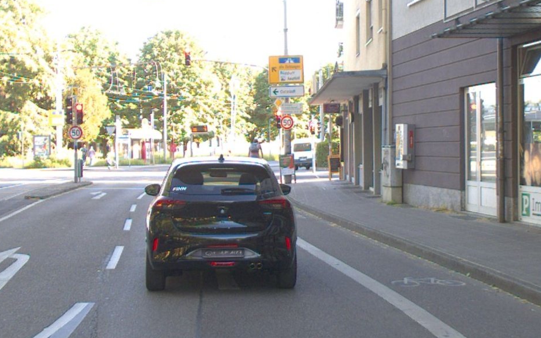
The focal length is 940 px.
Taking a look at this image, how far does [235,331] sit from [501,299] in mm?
3193

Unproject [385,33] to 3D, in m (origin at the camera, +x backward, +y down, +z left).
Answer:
(-24.50, -3.39, -3.04)

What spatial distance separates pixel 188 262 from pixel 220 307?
2.55 feet

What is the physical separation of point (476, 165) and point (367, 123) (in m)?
12.6

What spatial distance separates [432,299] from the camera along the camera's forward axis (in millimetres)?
9880

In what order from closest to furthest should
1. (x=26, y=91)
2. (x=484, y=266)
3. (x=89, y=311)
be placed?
(x=89, y=311), (x=484, y=266), (x=26, y=91)

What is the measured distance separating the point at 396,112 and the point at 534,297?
46.8 ft

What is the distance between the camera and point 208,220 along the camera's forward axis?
32.2ft

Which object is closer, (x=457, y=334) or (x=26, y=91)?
(x=457, y=334)

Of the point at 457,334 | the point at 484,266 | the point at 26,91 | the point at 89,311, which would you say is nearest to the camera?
the point at 457,334

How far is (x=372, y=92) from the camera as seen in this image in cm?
2796

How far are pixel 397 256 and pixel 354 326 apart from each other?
224 inches

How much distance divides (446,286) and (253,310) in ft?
9.15

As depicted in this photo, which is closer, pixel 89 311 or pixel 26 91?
pixel 89 311

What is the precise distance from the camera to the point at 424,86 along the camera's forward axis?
70.6ft

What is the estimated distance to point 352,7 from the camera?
35461 mm

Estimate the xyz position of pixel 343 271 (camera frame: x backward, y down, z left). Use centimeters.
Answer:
(-1229, 128, -96)

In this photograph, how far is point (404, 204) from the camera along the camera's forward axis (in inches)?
876

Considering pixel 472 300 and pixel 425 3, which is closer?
pixel 472 300

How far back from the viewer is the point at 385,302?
31.6 ft

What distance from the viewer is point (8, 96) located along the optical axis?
8066 centimetres

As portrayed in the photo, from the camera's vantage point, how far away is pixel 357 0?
110ft

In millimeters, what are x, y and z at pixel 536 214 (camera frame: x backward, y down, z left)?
(-15781, 740, -4535)
